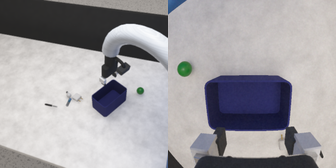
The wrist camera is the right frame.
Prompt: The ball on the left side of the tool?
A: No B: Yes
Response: B: Yes

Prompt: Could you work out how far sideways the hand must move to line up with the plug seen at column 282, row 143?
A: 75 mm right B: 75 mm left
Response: A: 75 mm right

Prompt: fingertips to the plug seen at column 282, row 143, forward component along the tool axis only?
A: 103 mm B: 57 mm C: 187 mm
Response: C: 187 mm

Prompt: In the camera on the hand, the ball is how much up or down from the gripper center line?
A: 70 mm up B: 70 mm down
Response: A: 70 mm up

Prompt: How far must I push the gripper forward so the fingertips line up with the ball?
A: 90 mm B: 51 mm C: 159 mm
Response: C: 159 mm

